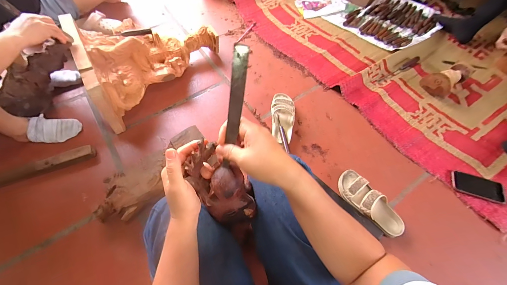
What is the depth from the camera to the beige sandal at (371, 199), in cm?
69.3
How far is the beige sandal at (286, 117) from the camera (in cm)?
86.7
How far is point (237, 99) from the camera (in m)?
0.305
